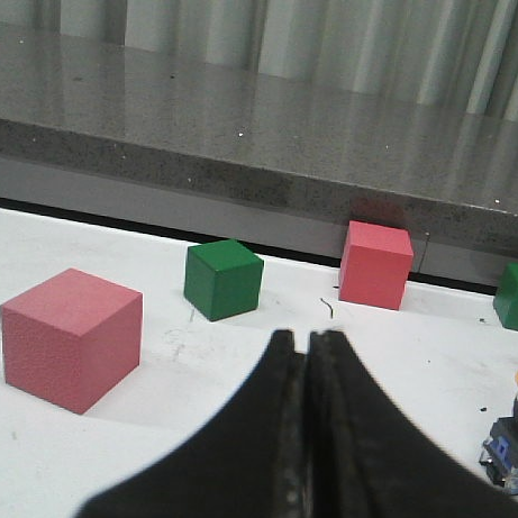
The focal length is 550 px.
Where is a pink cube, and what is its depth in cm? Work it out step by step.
Location: (72, 328)
Edge pixels: (1, 314), (137, 363)
Size in the image = √((137 - 1)² + (363 - 314)²) = 145 px
Real size ≈ 9.1 cm
Distance = focal length × real size / size in the image = 550 × 9.1 / 145 = 34.5 cm
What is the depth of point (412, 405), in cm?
40.7
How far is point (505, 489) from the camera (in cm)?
34.2
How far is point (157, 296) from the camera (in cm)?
47.9
